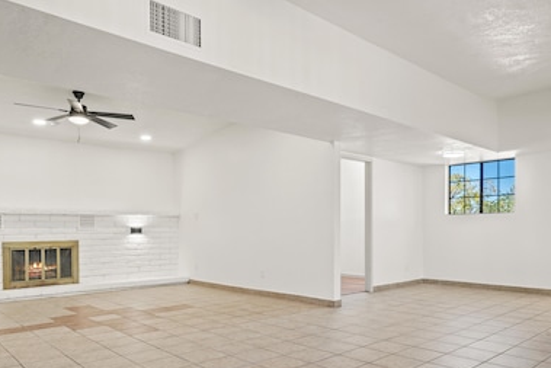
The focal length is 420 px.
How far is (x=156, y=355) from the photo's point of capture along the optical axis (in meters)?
3.96

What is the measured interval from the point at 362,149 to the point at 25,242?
6335 mm

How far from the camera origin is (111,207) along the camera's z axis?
30.3 ft

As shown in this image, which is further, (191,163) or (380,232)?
(191,163)

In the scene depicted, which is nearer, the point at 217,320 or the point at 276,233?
the point at 217,320

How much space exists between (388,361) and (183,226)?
7.02 metres

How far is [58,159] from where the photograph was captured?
8.71 metres

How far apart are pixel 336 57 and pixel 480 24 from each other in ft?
4.67

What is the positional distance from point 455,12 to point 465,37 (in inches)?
22.8

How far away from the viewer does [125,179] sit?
9.52 metres

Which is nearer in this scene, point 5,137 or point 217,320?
point 217,320

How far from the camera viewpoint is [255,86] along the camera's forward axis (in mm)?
3784

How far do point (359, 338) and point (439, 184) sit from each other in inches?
195

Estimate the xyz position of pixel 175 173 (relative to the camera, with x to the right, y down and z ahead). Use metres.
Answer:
(-2.29, -0.18, 10.20)

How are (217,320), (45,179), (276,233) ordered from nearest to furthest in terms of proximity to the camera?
(217,320) < (276,233) < (45,179)

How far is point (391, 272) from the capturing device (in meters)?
7.66

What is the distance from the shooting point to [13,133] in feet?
26.9

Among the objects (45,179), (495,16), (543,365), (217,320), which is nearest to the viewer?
(543,365)

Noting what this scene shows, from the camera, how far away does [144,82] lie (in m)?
3.76

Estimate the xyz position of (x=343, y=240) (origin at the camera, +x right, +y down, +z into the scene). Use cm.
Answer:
(173, 144, 1035)

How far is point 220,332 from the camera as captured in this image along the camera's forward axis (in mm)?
4795

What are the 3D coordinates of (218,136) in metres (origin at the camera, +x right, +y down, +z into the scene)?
(-1.09, -0.91, 8.76)

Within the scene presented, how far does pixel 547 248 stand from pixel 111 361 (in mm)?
6638
